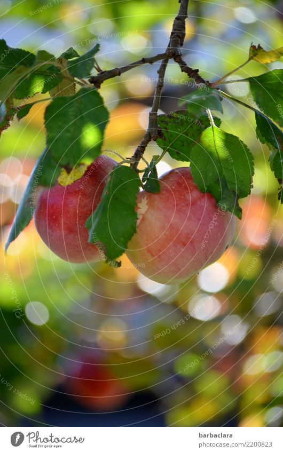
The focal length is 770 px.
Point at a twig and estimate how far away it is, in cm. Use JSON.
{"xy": [151, 118], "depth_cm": 55.2}
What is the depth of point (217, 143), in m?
0.54
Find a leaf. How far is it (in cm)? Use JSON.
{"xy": [28, 196], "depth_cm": 51.2}
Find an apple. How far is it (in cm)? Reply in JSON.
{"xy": [178, 230], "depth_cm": 55.4}
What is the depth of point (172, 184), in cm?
55.8
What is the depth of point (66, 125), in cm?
48.1
